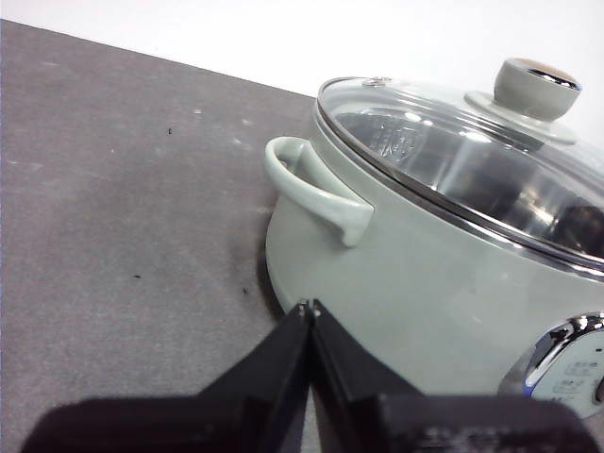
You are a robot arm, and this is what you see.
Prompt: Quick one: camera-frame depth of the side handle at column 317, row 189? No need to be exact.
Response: 9 in

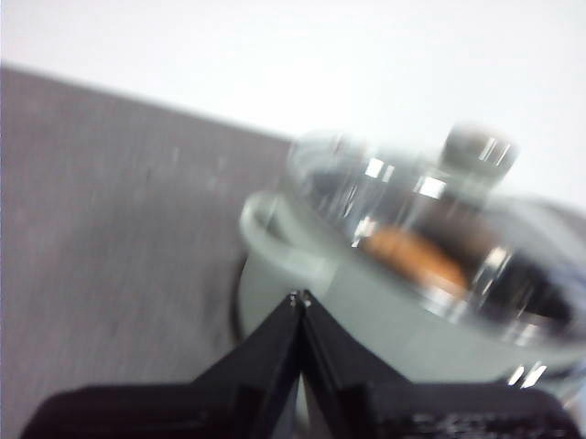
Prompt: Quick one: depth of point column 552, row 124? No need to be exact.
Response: 36 in

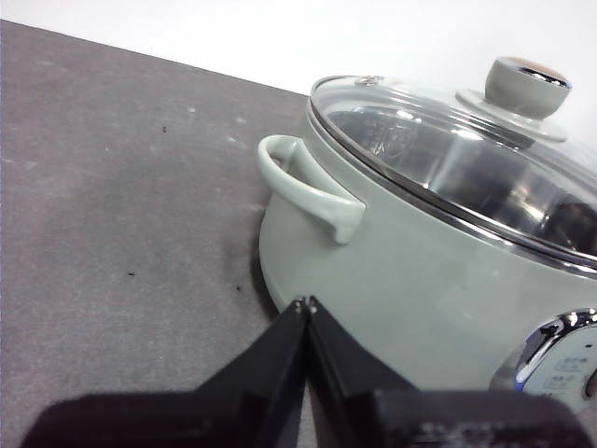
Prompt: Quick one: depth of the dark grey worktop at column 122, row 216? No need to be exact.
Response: 13 in

